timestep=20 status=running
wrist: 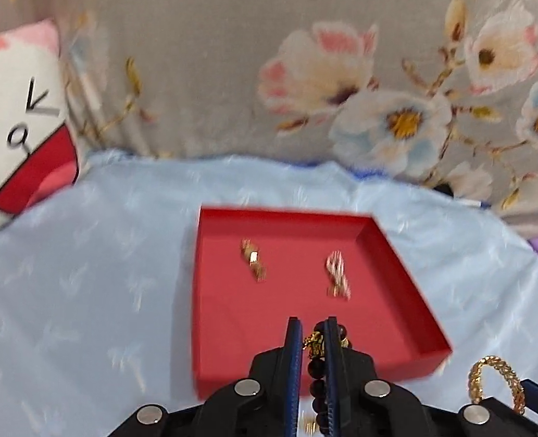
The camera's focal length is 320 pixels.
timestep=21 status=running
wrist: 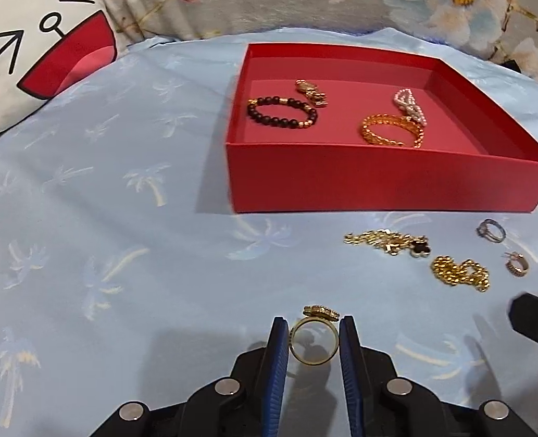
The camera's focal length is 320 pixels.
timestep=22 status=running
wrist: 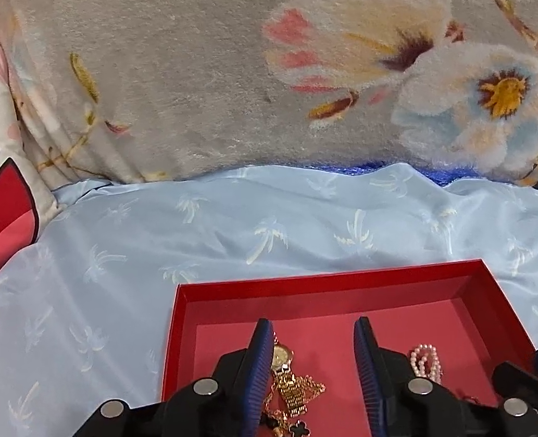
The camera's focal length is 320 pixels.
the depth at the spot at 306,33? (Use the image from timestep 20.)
16.7 inches
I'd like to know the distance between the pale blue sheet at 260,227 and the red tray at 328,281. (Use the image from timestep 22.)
4.3 inches
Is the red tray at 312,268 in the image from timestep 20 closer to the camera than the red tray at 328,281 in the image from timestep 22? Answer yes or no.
No
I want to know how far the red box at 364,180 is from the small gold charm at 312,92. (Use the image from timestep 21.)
7.4 inches
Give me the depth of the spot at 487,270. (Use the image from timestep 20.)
17.5 inches
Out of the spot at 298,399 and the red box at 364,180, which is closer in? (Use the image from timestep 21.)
The spot at 298,399
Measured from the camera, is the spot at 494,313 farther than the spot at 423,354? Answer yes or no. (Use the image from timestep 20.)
Yes
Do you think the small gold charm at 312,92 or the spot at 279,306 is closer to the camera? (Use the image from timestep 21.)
The spot at 279,306
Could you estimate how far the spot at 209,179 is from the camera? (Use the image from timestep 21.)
8.9 inches
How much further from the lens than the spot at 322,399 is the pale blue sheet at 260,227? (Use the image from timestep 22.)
4.8 inches
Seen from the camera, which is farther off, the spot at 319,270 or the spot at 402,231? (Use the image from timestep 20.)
The spot at 402,231
